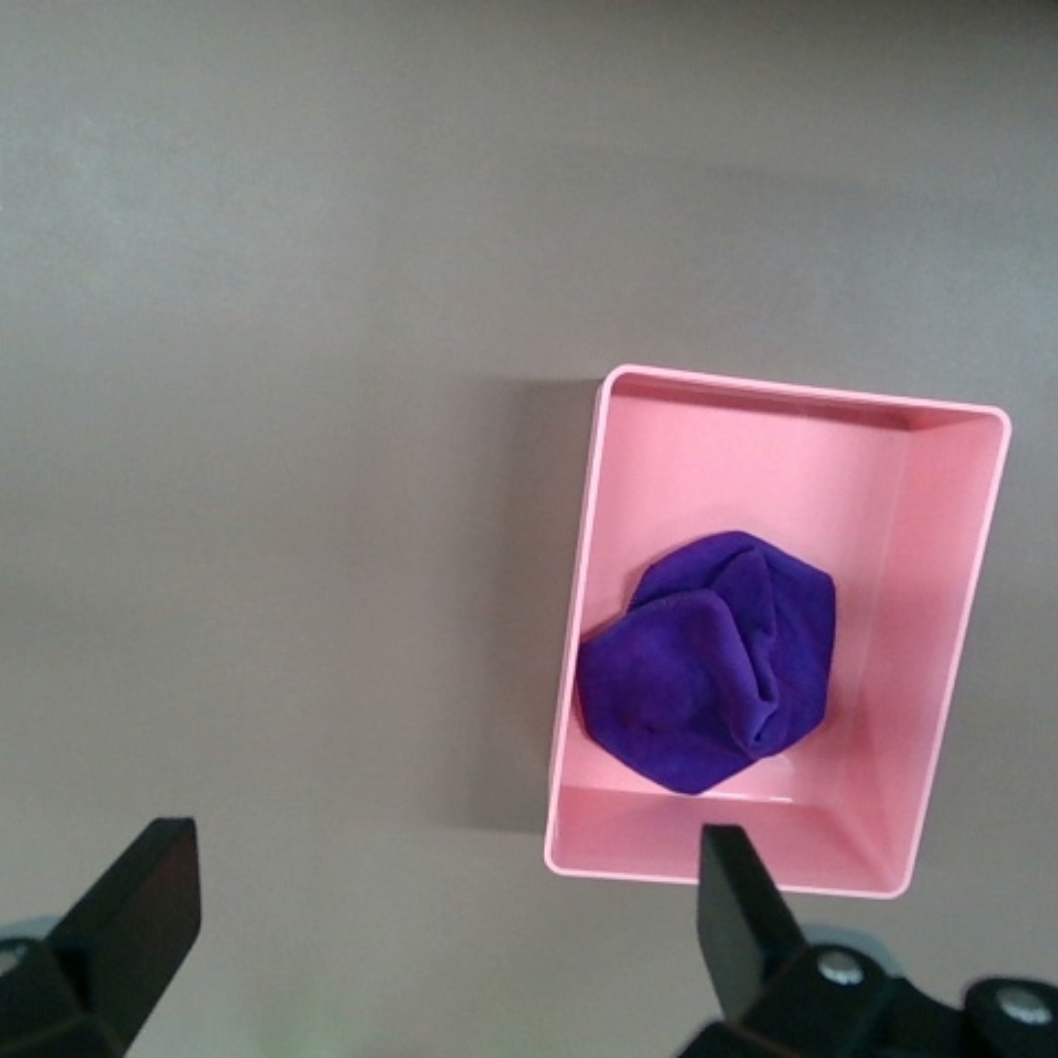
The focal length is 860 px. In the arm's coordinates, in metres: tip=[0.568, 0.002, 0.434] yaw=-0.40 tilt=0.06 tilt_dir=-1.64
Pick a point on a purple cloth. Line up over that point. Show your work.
Purple cloth: pixel (702, 682)
Spot straight below the gripper: (481, 511)
Gap right in the image ≈ 0.151 m
Gap up in the image ≈ -0.115 m
Image right, in the arm's axes = (cos(yaw), sin(yaw)) = (cos(-0.40), sin(-0.40)) = (0.921, -0.389)
Image up, in the arm's axes = (-sin(yaw), cos(yaw)) = (0.389, 0.921)
Move = gap right × image right + gap up × image up = 0.151 × (0.921, -0.389) + (-0.115) × (0.389, 0.921) = (0.094, -0.165) m
New position = tip + move = (0.568, 0.002) + (0.094, -0.165) = (0.662, -0.163) m
Distance to move = √(0.094² + (-0.165)²) = 0.190 m
Lined up to begin with (within 0.02 m)? 0.190 ≥ 0.02, so no
